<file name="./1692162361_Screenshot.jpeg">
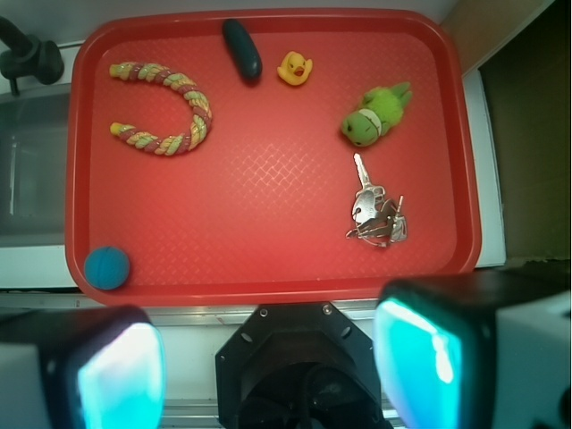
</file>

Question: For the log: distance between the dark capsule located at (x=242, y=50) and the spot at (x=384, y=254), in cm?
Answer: 25.2 centimeters

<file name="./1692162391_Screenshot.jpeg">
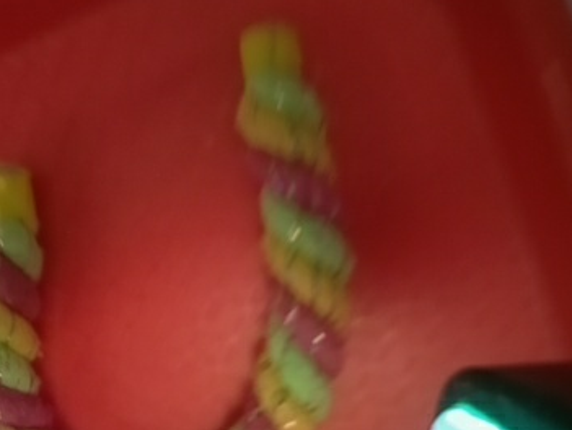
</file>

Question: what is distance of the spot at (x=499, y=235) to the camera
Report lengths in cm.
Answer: 12.9 centimeters

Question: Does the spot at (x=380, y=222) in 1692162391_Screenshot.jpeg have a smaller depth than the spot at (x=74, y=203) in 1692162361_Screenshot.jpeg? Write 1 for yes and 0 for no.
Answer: 1

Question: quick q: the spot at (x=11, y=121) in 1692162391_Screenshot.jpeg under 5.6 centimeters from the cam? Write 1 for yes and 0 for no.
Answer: 0

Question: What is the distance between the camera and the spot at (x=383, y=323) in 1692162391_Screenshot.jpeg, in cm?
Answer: 12.9 centimeters

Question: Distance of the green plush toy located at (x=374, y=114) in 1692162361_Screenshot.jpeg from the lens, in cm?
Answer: 27.5 centimeters

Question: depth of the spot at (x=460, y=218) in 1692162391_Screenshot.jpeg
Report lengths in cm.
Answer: 12.8 centimeters

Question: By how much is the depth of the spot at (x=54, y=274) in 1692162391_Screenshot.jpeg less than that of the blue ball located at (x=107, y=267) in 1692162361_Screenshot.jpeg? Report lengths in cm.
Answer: 14.4 centimeters

